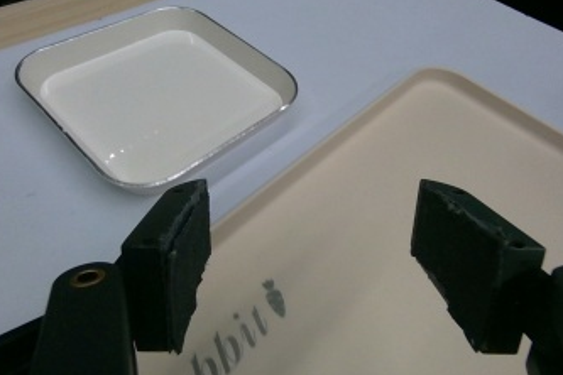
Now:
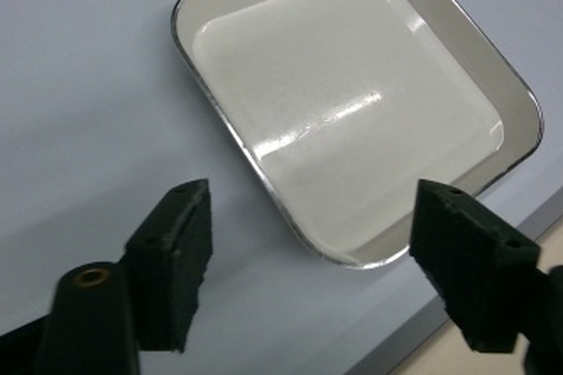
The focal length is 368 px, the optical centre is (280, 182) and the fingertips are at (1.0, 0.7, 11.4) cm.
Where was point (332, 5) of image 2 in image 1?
[148, 52]
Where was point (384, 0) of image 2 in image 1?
[188, 44]
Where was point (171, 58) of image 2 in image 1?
[21, 98]
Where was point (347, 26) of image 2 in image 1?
[160, 62]
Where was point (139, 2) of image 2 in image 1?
out of view
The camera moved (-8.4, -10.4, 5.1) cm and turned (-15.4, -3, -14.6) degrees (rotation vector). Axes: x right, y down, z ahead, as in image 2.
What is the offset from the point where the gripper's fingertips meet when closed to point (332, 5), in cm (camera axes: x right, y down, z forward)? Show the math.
Same point in image 1: (148, 52)
Lens distortion: small
Without the rotation = (148, 52) rotated by (15.4, 3, 14.6) degrees = (206, -103)
Parallax in x = 206 - 332 = -126 px
Pixels from centre = 206 - 280 = -74 px
Depth = (focal length × move right - pixels from centre × move ahead) / parallax = (368 × (-8.4) - (-74) × 5.1) / (-126) = (-3091.2 - (-377.4)) / (-126) = -2713.8 / (-126) = 21.5 cm
Right of the camera = (x - centre x) × depth / focal length = (332 - 280) × 21.5 / 368 = 3.0 cm
Down from the camera = (y - centre y) × depth / focal length = (5 - 182) × 21.5 / 368 = -10.3 cm
From the fingertips = (right, down, depth) - fingertips = (3.0, -10.3, 21.5) - (1.0, 0.7, 11.4) = (2.0, -11.0, 10.1) cm
Would closing now pinch that exact spot? no
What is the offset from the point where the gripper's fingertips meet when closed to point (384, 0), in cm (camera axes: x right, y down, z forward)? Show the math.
Same point in image 1: (188, 44)
Lens distortion: small
Without the rotation = (188, 44) rotated by (15.4, 3, 14.6) degrees = (252, -102)
Parallax in x = 252 - 384 = -132 px
Pixels from centre = 252 - 280 = -28 px
Depth = (focal length × move right - pixels from centre × move ahead) / parallax = (368 × (-8.4) - (-28) × 5.1) / (-132) = (-3091.2 - (-142.8)) / (-132) = -2948.4 / (-132) = 22.3 cm
Right of the camera = (x - centre x) × depth / focal length = (384 - 280) × 22.3 / 368 = 6.3 cm
Down from the camera = (y - centre y) × depth / focal length = (0 - 182) × 22.3 / 368 = -11.0 cm
From the fingertips = (right, down, depth) - fingertips = (6.3, -11.0, 22.3) - (1.0, 0.7, 11.4) = (5.3, -11.7, 10.9) cm
Would closing now pinch that exact spot? no
